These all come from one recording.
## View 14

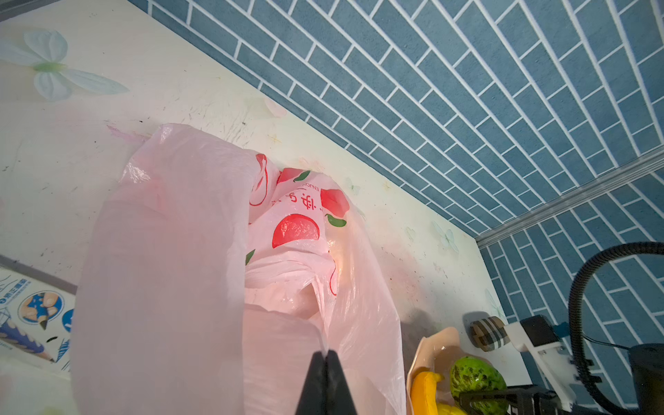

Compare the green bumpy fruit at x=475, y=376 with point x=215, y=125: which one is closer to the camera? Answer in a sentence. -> The green bumpy fruit at x=475, y=376 is closest.
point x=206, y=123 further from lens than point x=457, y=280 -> No.
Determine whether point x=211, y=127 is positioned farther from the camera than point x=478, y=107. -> No.
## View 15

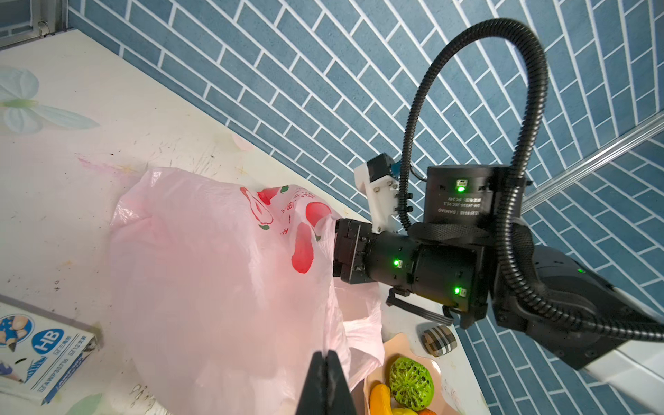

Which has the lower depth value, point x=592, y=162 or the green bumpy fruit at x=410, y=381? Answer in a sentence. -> The green bumpy fruit at x=410, y=381 is nearer.
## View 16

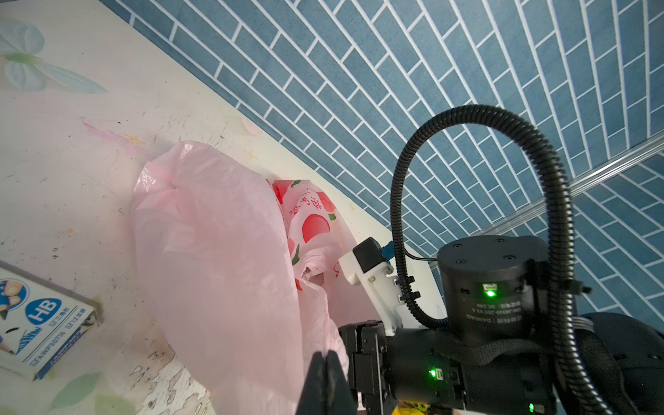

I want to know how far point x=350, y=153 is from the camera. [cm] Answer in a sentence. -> Its depth is about 64.0 centimetres.
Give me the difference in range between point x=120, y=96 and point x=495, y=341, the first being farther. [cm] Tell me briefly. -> Approximately 18.7 centimetres.
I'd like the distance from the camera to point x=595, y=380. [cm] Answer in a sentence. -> It's about 11.5 centimetres away.
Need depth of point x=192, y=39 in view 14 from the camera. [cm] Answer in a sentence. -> I'd say 45.7 centimetres.
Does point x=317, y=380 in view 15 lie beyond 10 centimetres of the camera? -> No.
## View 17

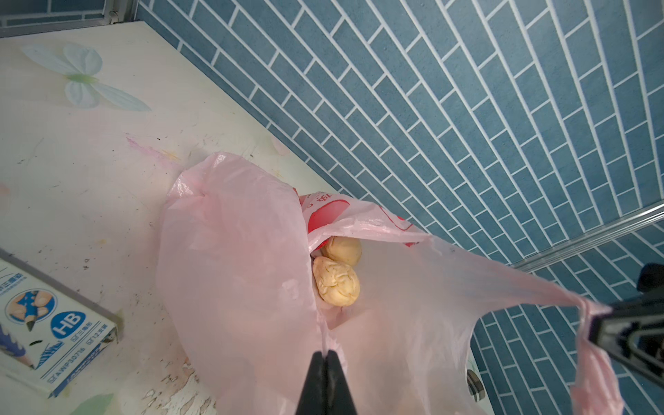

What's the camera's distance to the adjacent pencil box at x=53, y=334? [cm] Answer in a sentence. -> I'd estimate 16.4 centimetres.
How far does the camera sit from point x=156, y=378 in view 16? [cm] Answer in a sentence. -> It's about 20.5 centimetres away.
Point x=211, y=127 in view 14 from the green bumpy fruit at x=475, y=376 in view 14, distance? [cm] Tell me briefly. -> About 51.5 centimetres, straight-line.
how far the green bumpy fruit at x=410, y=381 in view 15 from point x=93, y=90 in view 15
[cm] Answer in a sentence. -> It comes to 65.6 centimetres.
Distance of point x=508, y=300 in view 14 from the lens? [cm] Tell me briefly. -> Close to 77.2 centimetres.
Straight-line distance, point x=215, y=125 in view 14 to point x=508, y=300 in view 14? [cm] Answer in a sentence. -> The distance is about 96.2 centimetres.
